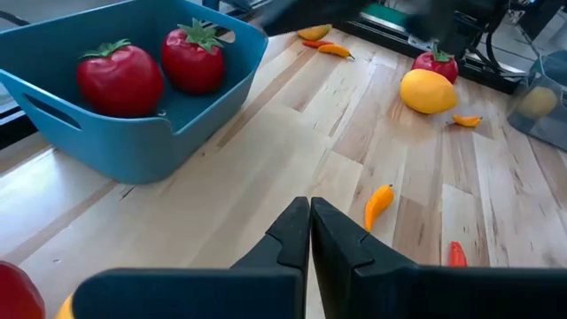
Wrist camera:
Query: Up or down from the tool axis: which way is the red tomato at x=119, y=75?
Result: up
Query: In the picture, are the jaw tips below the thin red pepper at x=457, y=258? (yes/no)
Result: no
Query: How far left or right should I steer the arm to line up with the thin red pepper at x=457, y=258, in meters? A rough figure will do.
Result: right by 0.13 meters
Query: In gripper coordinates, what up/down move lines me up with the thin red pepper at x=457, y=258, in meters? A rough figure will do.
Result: down by 0.10 meters
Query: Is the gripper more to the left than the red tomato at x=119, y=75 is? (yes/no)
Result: no
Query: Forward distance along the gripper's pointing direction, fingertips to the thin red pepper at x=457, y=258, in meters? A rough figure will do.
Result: 0.10 meters
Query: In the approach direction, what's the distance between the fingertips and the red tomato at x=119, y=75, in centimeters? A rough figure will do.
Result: 15 centimeters
